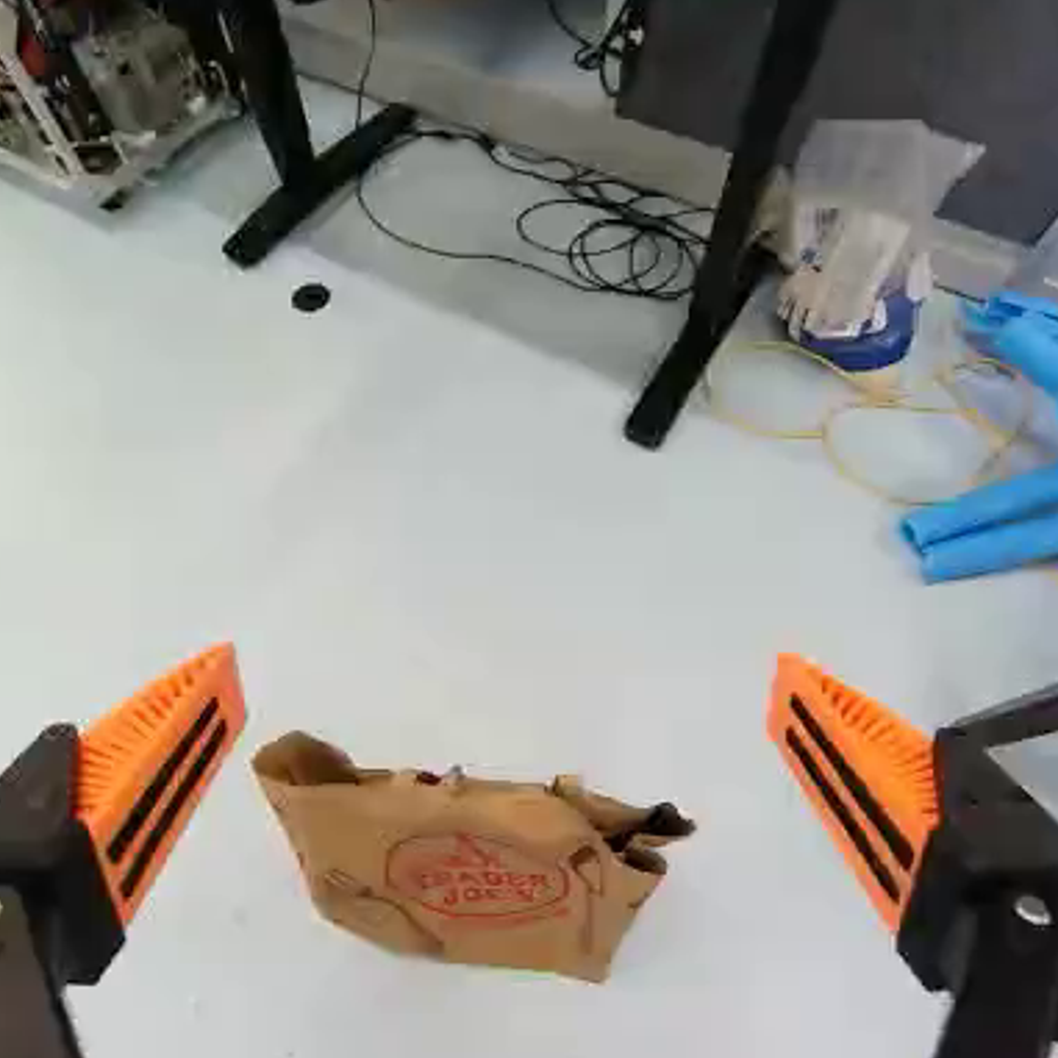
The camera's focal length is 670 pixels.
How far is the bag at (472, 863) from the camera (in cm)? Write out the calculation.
Actual size ≈ 31.7 cm
Edges: (283, 833), (654, 892)
Apparent size = sqrt((654 - 283)^2 + (892 - 833)^2) = 376 px
Distance from the camera = focal length * actual size / apparent size = 670 * 31.7 / 376 = 56.5 cm
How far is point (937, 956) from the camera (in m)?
0.114
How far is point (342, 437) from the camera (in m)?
1.121
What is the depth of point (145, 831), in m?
0.132
